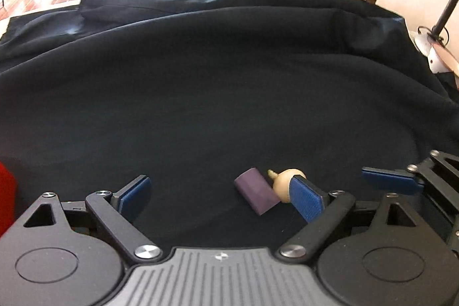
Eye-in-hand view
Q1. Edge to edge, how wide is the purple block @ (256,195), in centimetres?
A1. About 2.4 cm

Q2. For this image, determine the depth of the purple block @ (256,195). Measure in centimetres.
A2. About 19.3 cm

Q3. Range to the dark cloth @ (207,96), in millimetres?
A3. About 265 mm

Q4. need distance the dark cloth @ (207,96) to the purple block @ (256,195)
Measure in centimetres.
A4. About 11.9 cm

